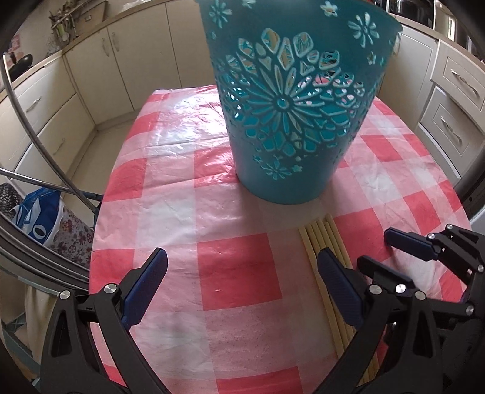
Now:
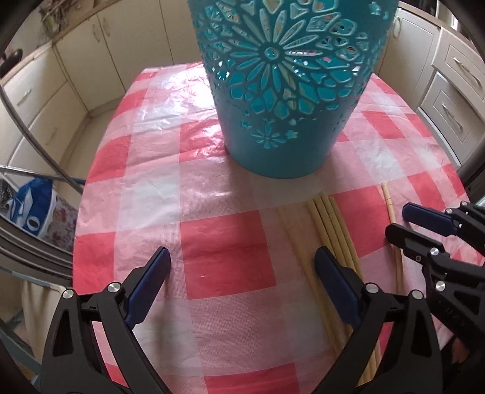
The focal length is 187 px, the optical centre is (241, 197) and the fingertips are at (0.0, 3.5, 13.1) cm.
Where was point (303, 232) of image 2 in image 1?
[307, 251]
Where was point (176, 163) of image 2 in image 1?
[191, 188]
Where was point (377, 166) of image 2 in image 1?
[374, 189]
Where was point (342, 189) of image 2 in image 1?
[341, 213]
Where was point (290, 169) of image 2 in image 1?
[295, 196]
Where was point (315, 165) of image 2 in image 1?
[317, 191]
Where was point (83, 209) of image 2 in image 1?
[100, 226]
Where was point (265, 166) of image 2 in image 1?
[273, 193]
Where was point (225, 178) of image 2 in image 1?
[237, 203]
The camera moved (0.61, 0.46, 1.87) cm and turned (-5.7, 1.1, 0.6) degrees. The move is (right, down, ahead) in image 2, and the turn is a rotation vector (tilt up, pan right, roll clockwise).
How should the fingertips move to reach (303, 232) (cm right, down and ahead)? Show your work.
In image 1: (307, 251)
Lens distortion: small
Corrected for the turn = (307, 251) rotated by (5.7, -1.1, -0.6) degrees = (302, 230)
Disparity in y = 230 - 232 = -2 px, too small to triangulate
Depth by eye ≈ 12.9 cm
Right of the camera ≈ 4.5 cm
Down from the camera ≈ 2.6 cm
Offset = (right, down, depth) - fingertips = (4.5, 2.6, 12.9) - (0.0, 3.5, 13.1) = (4.5, -0.9, -0.2) cm
Between the fingers? maybe
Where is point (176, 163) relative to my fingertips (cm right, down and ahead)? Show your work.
In image 1: (191, 188)
Lens distortion: too large to triangulate
Depth by eye ≈ 16.1 cm
Right of the camera ≈ -5.9 cm
Down from the camera ≈ -3.0 cm
Offset = (right, down, depth) - fingertips = (-5.9, -3.0, 16.1) - (0.0, 3.5, 13.1) = (-5.9, -6.5, 3.0) cm
Between the fingers? no
